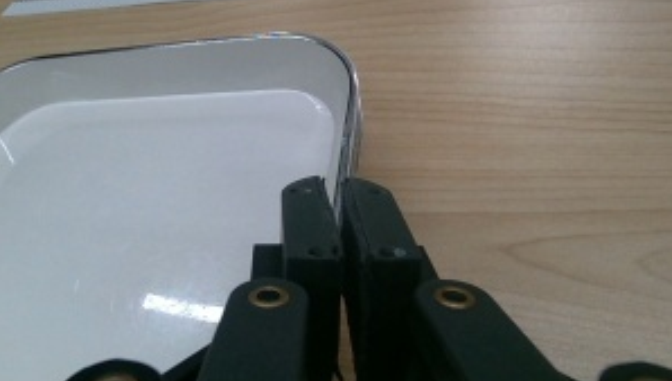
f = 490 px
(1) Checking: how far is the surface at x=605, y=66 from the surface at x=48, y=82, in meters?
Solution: 0.202 meters
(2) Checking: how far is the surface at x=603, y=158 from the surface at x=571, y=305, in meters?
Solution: 0.049 meters
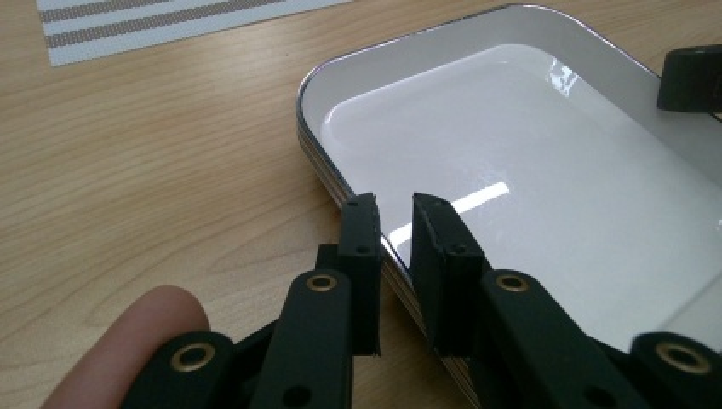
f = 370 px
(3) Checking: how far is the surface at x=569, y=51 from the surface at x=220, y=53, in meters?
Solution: 0.180 meters
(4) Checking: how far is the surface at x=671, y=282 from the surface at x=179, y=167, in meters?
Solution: 0.193 meters
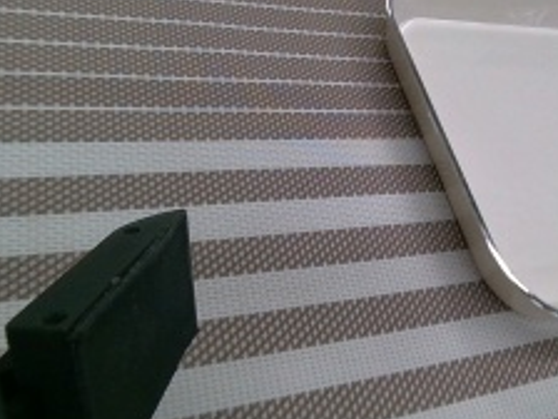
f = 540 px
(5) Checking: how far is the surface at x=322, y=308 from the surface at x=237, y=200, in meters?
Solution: 0.040 meters
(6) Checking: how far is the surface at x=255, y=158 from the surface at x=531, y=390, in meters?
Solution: 0.110 meters
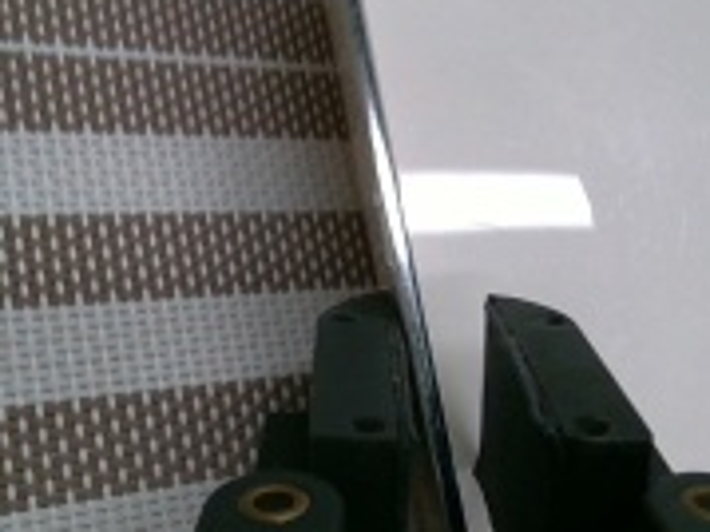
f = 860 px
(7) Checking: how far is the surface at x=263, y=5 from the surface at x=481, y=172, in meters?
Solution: 0.041 meters
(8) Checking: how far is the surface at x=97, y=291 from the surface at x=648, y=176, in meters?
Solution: 0.096 meters
